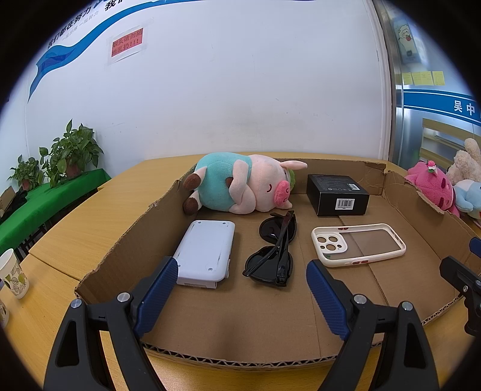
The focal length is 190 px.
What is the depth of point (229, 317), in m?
0.152
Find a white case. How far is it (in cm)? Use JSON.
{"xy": [203, 253], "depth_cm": 19.8}
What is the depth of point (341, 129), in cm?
76.5
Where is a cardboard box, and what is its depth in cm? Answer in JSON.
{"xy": [246, 322], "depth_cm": 14.7}
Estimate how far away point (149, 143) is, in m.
0.853
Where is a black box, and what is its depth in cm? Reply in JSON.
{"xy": [333, 194], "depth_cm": 28.0}
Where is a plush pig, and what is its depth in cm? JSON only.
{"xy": [237, 183], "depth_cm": 27.1}
